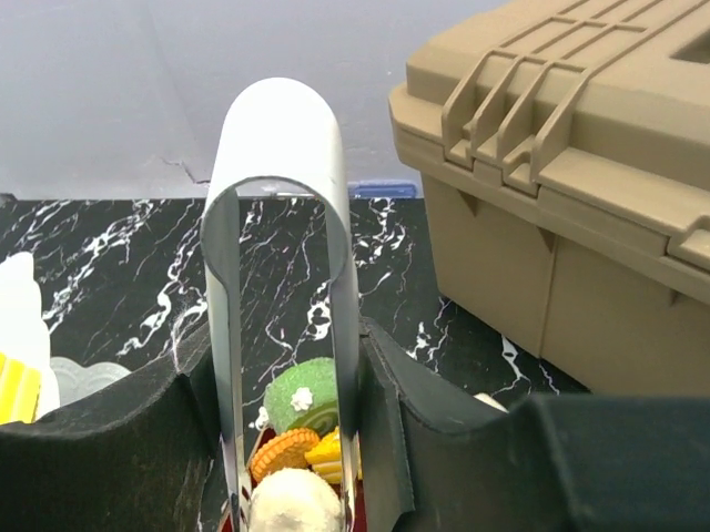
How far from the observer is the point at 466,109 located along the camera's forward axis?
0.850 feet

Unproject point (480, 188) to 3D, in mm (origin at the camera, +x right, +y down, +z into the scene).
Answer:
(67, -41, 265)

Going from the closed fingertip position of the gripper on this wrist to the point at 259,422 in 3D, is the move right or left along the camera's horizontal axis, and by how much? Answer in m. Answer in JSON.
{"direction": "left", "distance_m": 0.046}

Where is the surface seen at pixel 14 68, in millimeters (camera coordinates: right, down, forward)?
(-425, -248, 566)

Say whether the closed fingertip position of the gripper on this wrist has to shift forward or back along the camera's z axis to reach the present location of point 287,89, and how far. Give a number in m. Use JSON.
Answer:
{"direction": "back", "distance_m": 0.031}

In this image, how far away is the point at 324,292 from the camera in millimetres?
455

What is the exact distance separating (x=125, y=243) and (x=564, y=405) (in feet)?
1.999

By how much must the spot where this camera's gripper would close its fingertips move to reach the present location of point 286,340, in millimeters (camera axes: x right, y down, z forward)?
(-40, 47, 271)

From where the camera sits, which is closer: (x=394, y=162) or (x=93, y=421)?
(x=93, y=421)

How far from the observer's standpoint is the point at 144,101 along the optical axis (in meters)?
0.565

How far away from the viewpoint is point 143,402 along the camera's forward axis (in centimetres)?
7.6

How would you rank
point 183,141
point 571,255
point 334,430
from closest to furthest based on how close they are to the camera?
point 571,255
point 334,430
point 183,141

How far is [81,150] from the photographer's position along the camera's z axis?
0.633 meters

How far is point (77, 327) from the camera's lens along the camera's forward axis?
1.547ft

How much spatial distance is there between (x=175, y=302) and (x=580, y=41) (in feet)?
1.317

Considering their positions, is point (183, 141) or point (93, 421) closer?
point (93, 421)

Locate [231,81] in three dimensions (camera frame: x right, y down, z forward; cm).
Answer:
(-13.8, -20.5, 52.6)

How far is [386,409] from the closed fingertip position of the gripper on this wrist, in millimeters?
67

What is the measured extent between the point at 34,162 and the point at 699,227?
2.543 ft

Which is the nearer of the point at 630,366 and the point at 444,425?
the point at 444,425

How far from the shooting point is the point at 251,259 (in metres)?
0.506

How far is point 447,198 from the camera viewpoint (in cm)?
32.7

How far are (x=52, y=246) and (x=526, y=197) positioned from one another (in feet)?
1.919

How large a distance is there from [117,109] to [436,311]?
466mm

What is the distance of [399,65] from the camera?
1.546 feet

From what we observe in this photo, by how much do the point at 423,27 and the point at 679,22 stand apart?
243 mm

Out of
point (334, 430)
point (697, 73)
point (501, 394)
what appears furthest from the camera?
point (501, 394)
